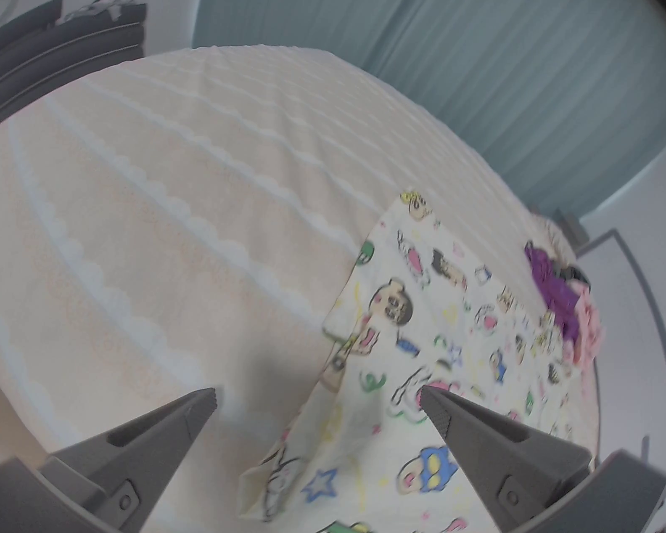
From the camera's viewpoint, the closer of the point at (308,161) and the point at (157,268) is the point at (157,268).
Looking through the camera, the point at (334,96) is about 42.4 centimetres away.
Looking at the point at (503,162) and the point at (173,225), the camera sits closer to the point at (173,225).
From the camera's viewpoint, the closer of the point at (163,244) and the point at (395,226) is the point at (163,244).
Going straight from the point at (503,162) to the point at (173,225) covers 172.1 centimetres.
